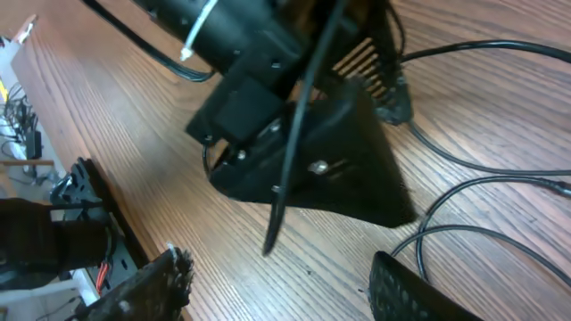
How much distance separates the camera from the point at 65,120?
534 millimetres

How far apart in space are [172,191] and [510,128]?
0.390m

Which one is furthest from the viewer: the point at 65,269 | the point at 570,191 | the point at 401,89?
the point at 65,269

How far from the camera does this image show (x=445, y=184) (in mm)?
267

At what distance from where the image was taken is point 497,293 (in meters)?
0.239

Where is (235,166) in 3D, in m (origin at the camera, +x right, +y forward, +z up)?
(-0.018, 0.110, -0.003)

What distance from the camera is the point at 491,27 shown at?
0.271 m

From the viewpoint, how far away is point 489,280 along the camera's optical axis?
0.243 m

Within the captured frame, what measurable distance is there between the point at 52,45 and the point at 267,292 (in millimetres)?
664

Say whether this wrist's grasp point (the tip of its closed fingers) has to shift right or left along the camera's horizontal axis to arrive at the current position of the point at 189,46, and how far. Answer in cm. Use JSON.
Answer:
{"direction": "left", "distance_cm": 3.7}

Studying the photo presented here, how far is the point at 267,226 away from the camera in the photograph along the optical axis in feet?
1.095

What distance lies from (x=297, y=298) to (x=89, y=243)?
10.81 inches

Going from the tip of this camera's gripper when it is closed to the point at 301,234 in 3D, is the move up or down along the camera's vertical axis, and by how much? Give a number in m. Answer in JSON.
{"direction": "down", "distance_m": 0.048}

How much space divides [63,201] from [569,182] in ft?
2.110

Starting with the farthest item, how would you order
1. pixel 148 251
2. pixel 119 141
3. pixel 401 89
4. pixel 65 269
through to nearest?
pixel 119 141, pixel 148 251, pixel 65 269, pixel 401 89

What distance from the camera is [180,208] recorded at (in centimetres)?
39.0

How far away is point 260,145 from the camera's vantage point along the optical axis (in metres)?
0.103

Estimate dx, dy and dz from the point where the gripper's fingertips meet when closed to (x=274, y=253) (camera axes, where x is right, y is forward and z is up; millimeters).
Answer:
(-9, 231, -71)

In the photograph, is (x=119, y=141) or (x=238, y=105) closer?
(x=238, y=105)

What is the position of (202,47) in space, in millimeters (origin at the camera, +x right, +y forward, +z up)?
(-31, 112, 43)

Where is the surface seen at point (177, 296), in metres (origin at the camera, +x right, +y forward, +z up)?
(-0.030, 0.081, -0.039)

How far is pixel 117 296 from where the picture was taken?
0.063 m

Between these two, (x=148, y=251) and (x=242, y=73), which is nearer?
(x=242, y=73)

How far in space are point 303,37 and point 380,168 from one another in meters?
0.051

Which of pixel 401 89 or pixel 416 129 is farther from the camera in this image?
pixel 416 129

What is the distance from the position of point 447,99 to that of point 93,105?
544 mm

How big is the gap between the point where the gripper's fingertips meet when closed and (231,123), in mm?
53
